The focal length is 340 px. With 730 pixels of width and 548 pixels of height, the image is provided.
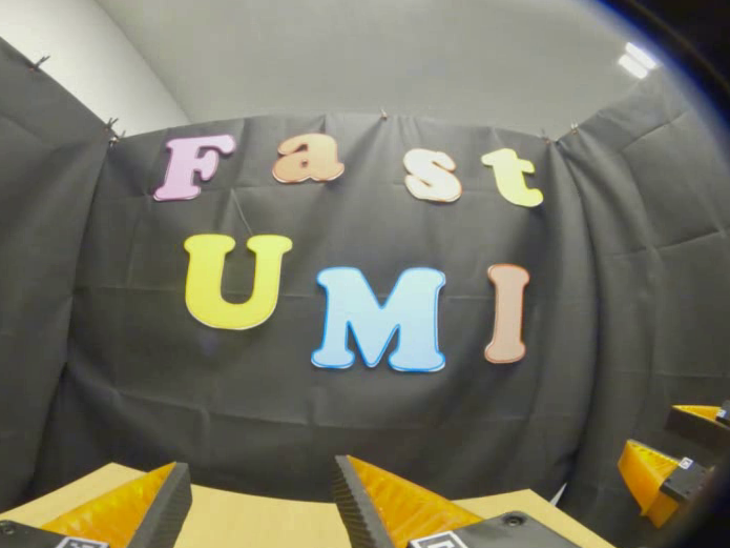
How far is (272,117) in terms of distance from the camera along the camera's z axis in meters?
1.395

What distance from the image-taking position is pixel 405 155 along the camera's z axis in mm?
1341

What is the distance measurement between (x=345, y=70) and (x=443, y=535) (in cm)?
294.9

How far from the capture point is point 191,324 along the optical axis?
99.3cm

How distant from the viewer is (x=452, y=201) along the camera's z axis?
1263 millimetres

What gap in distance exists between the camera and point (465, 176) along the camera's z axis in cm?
132.8

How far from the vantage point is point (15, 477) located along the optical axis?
0.476 m

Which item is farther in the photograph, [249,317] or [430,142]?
[430,142]

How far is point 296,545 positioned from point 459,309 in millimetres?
894

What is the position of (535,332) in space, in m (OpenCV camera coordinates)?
(0.628, 0.208, 1.088)

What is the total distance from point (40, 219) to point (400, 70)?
267.9cm

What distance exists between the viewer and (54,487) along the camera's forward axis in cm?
65.0

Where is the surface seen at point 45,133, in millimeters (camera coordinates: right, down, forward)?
(-1243, -769, 820)

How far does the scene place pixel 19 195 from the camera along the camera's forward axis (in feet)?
2.369

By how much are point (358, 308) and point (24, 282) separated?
124.4 centimetres

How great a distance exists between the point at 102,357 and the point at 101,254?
50.8cm

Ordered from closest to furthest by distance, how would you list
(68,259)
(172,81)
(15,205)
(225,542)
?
(225,542) → (15,205) → (68,259) → (172,81)

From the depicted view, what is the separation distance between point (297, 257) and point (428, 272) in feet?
1.450

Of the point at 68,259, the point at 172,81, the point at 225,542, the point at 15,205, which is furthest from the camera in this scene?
the point at 172,81

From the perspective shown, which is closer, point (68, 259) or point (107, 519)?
point (107, 519)

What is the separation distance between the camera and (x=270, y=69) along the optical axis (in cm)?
222.7

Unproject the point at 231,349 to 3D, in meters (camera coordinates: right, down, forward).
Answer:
(-0.415, 0.271, 0.972)

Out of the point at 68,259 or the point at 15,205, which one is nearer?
the point at 15,205
